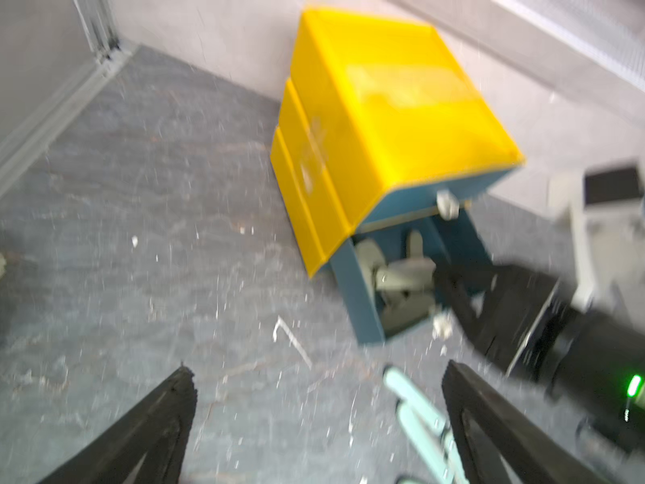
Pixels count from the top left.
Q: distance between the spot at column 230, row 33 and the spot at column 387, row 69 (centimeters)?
32.7 cm
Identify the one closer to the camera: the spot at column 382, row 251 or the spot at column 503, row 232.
the spot at column 382, row 251
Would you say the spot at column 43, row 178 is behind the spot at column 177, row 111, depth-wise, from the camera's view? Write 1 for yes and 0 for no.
0
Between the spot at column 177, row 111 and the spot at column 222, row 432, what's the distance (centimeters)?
42.8 cm
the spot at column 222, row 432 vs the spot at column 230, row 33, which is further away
the spot at column 230, row 33
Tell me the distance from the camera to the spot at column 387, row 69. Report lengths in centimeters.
25.8 cm
